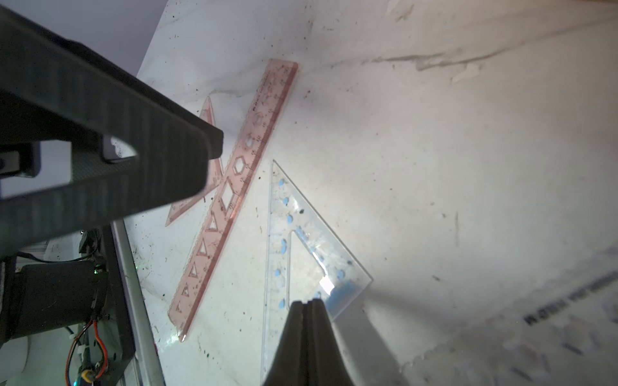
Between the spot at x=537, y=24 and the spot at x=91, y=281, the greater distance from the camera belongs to the spot at x=91, y=281.
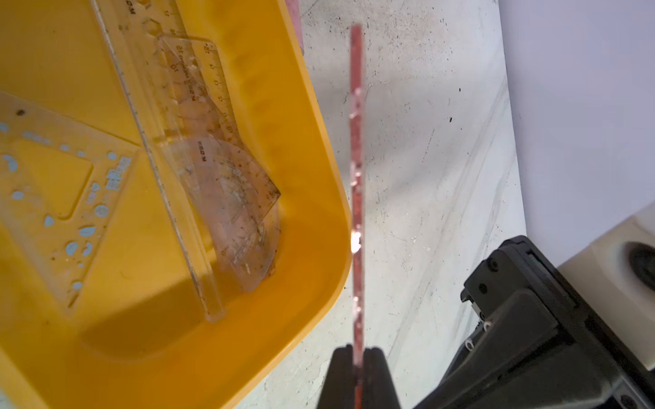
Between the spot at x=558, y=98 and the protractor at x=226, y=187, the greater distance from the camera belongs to the spot at x=558, y=98.
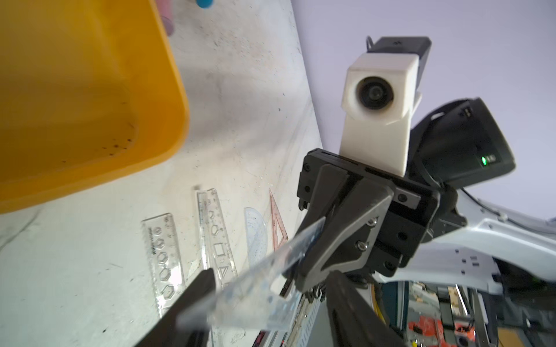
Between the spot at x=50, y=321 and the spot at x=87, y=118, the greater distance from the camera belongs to the spot at x=87, y=118.
